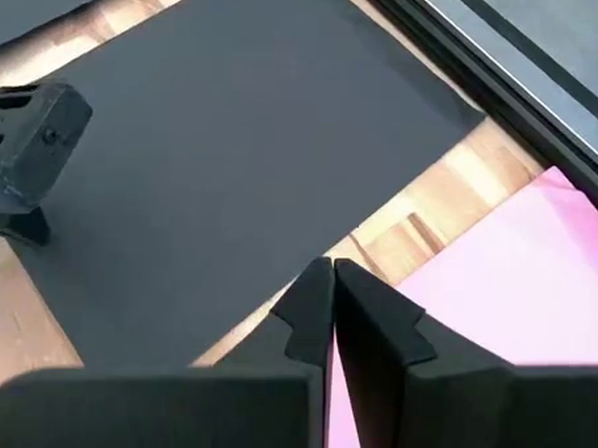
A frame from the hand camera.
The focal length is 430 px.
How far to the side of the end effector does the pink sheet located at [532, 291] lie, in inches? Tell me briefly. Best guess: 5.4 in to the right.
If we only count the gripper's forward direction, how far is the pink sheet located at [532, 291] from the fingertips, in inches? Tell me briefly. Approx. 5.1 in.
